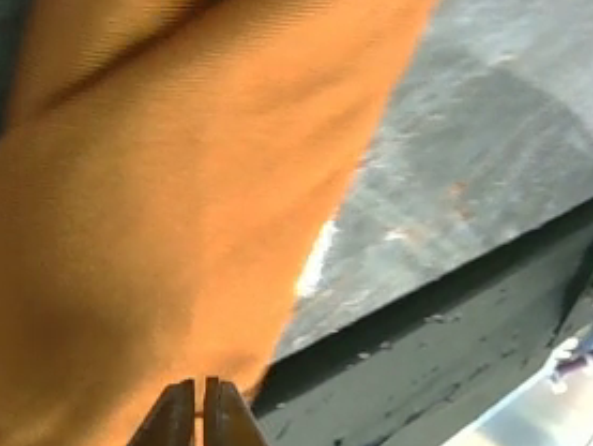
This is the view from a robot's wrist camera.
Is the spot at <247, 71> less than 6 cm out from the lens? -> Nope.
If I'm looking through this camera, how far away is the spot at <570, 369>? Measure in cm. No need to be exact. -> 56 cm.
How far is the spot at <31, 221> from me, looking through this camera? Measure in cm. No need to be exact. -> 11 cm.
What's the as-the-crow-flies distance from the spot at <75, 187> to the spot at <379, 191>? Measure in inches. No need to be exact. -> 5 in.
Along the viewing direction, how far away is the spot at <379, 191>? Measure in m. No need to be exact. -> 0.22 m.
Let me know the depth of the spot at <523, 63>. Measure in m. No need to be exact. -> 0.25 m.
